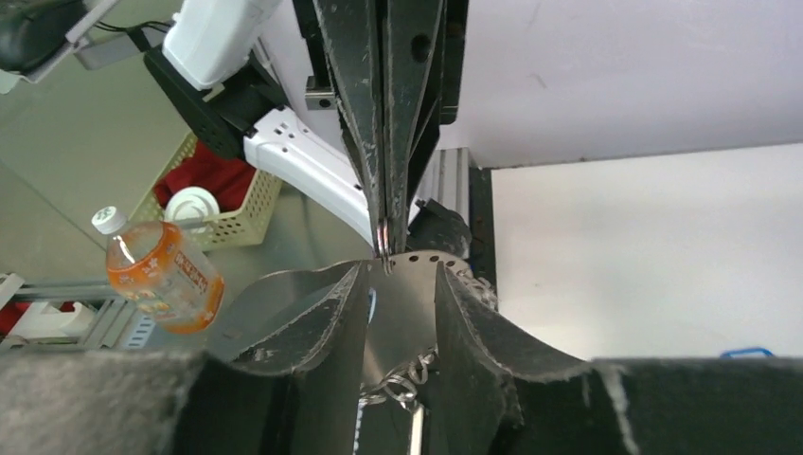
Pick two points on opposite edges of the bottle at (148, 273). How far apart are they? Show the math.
True size: about 10.0 cm
Opposite edges: (127, 300), (181, 234)
Size in pixels = sqrt((181 - 127)^2 + (300 - 234)^2) = 85 px
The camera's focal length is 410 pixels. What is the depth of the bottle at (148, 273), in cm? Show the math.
Depth = focal length * true size / size in pixels = 410 * 10.0 / 85 = 48.2 cm
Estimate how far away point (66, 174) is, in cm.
118.9
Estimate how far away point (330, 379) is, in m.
0.073
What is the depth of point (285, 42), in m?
0.634
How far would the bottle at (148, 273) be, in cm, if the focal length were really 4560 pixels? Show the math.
Depth = focal length * true size / size in pixels = 4560 * 10.0 / 85 = 536.5 cm
